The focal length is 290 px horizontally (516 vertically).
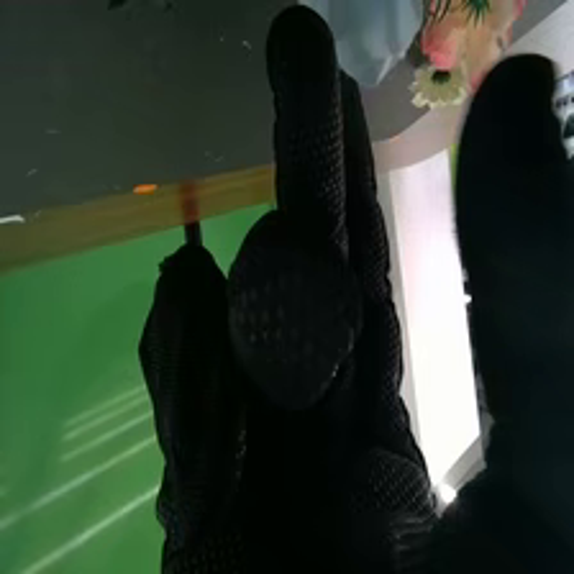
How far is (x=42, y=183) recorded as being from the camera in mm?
181

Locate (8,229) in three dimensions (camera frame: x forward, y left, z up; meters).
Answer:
(0.214, 0.209, 0.023)

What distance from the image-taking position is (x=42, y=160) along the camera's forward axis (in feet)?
0.533

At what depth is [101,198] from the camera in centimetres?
22.6

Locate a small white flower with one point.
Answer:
(439, 85)

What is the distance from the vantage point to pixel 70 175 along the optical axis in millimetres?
186

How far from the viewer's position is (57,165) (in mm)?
172

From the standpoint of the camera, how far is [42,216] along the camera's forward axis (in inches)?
8.47

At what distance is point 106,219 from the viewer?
266 mm

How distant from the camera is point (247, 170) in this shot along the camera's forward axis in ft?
0.962

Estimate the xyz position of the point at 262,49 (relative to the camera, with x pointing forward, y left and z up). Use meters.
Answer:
(0.160, 0.015, 0.073)
